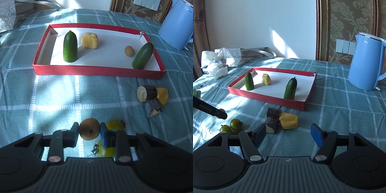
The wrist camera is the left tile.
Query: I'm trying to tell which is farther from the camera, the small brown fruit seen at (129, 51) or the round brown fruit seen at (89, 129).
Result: the small brown fruit
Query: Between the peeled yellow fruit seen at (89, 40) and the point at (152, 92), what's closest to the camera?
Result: the point at (152, 92)
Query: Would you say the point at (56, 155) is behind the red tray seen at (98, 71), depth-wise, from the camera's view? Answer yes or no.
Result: no
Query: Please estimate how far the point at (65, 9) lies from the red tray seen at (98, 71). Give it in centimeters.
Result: 43.5 centimeters
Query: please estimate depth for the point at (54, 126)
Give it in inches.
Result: 7.7 inches
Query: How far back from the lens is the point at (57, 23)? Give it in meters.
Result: 0.360 meters
